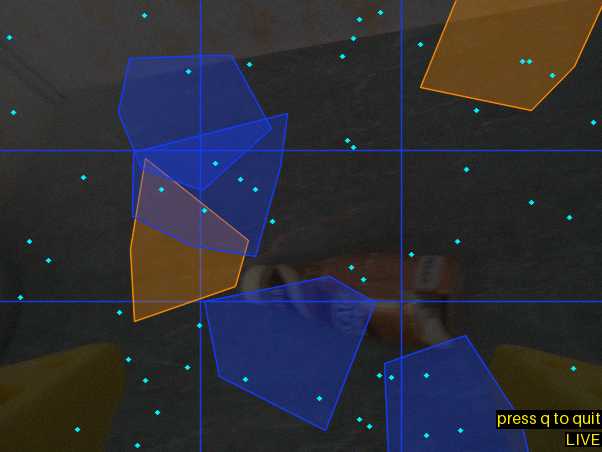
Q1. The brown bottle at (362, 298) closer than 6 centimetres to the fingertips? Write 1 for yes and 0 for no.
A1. 0

